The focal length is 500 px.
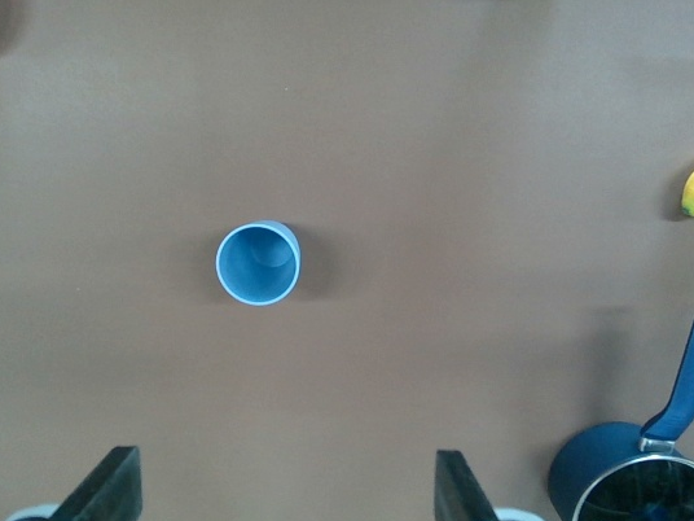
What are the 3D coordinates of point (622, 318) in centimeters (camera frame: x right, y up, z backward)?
(32.5, -6.8, -60.0)

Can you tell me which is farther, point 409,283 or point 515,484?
point 515,484

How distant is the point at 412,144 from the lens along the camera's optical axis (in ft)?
1.828

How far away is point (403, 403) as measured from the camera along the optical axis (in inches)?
24.40

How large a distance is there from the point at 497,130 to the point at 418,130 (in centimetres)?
8.6

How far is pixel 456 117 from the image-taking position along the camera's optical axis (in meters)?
0.552

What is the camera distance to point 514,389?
61.8 cm

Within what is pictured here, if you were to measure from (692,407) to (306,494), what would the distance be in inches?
17.93

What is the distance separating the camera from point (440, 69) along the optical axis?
21.34 inches

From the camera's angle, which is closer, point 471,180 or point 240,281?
point 240,281

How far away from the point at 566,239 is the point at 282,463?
44.2 cm

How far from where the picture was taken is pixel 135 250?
0.577 metres

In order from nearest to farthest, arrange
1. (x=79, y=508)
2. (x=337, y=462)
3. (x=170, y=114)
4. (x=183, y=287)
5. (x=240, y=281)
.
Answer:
(x=79, y=508)
(x=240, y=281)
(x=170, y=114)
(x=183, y=287)
(x=337, y=462)

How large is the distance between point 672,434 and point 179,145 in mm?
620

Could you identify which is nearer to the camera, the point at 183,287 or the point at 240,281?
the point at 240,281

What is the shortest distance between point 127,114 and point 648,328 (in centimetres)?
64.8

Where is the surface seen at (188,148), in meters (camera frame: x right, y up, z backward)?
(-0.177, 0.124, -0.554)

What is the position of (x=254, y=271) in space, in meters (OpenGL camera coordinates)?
(-0.103, -0.012, -0.554)

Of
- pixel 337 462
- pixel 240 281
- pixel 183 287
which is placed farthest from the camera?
pixel 337 462

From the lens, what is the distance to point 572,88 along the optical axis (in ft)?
1.798

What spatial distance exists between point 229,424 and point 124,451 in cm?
51.8

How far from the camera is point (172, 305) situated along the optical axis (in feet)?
1.939

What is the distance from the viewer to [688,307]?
59.9 centimetres
